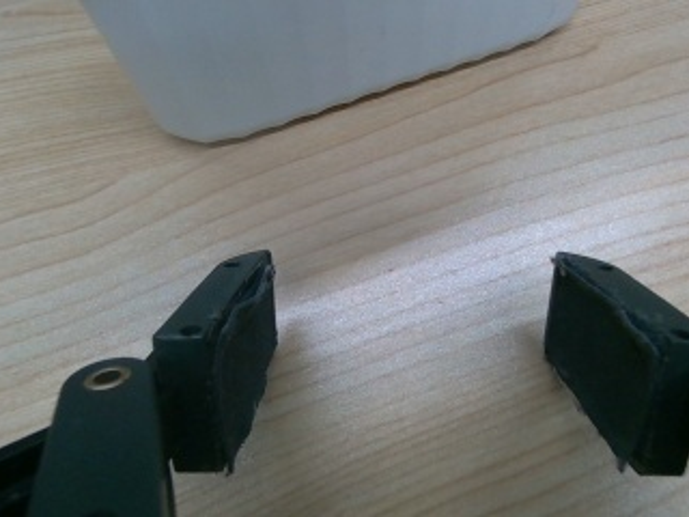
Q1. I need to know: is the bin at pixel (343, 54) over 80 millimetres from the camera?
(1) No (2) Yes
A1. 2

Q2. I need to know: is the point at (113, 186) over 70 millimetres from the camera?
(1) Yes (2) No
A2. 1

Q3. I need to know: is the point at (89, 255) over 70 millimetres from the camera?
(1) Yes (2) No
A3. 1

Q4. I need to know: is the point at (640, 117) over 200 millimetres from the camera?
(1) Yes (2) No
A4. 2

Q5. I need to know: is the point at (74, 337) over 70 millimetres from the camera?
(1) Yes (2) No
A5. 1

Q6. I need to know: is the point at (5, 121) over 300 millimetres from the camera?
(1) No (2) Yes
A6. 1

